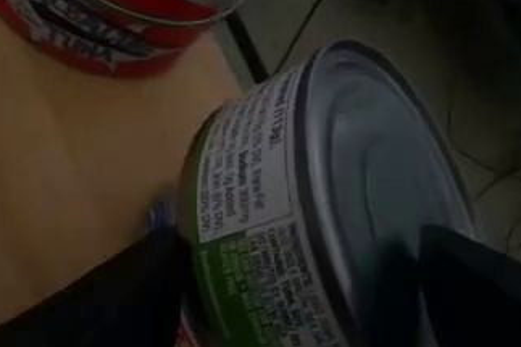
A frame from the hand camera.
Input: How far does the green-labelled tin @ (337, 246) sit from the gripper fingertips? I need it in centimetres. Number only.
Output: 2.4
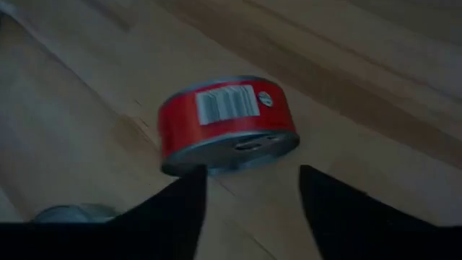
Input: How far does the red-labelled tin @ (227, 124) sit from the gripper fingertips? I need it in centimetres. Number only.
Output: 2.6
